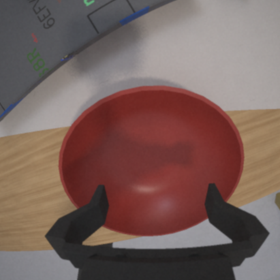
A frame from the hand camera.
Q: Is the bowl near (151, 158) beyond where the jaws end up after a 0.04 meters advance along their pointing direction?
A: Yes.
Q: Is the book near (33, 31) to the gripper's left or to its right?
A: Left.
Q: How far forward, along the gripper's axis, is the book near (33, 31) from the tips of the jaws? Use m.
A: ~0.04 meters.
